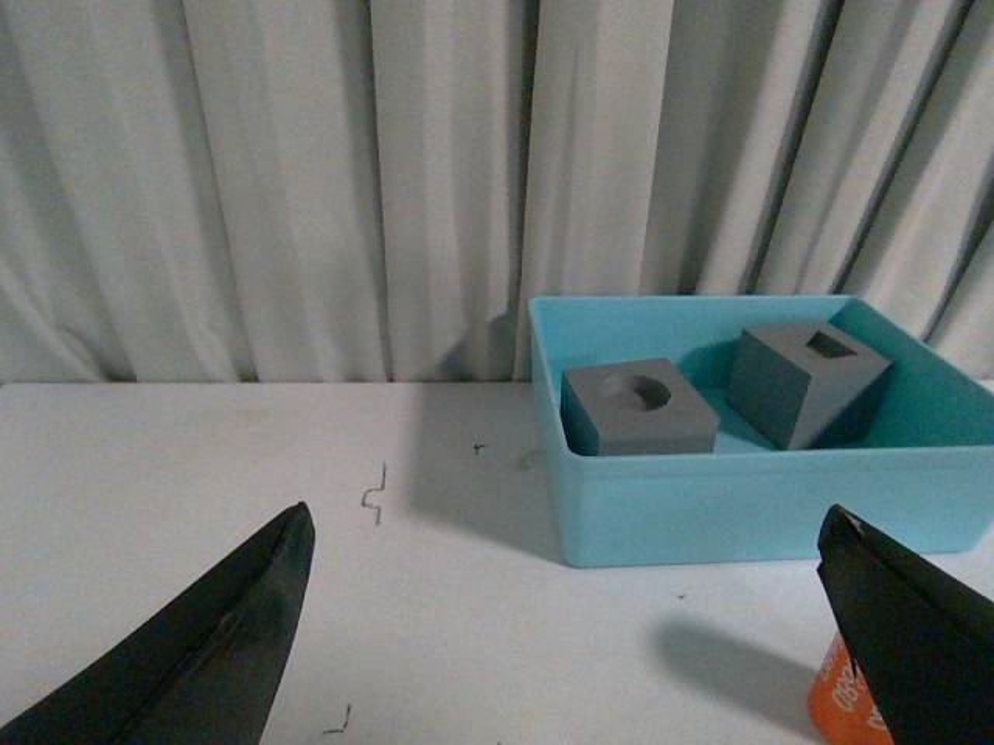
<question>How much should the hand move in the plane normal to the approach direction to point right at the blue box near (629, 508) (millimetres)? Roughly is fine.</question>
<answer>75 right; 194 down</answer>
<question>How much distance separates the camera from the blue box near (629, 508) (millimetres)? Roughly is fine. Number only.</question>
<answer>389</answer>
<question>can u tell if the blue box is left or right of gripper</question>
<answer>right</answer>
